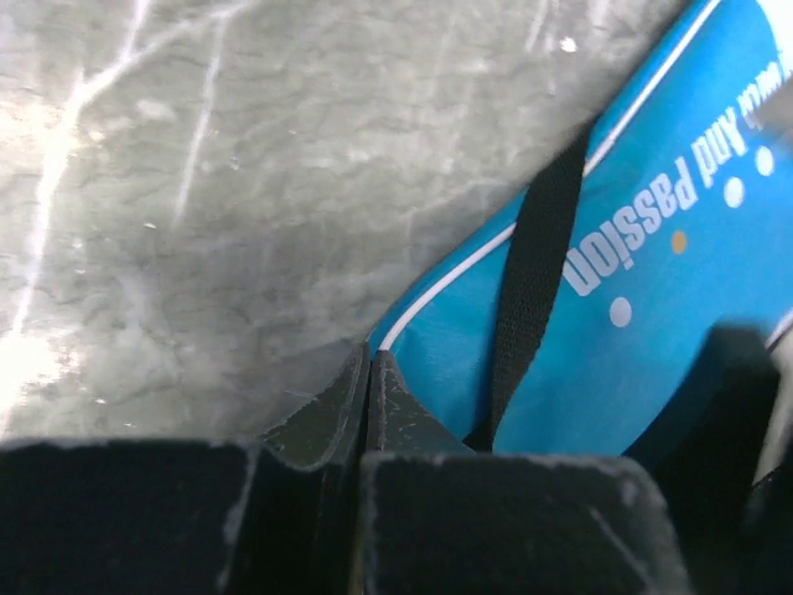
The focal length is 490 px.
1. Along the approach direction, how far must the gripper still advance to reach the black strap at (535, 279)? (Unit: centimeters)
3.7 cm
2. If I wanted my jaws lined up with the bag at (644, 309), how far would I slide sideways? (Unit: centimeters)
10.6 cm to the right
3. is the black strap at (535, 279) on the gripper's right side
yes
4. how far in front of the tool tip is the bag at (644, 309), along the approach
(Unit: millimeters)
41 mm
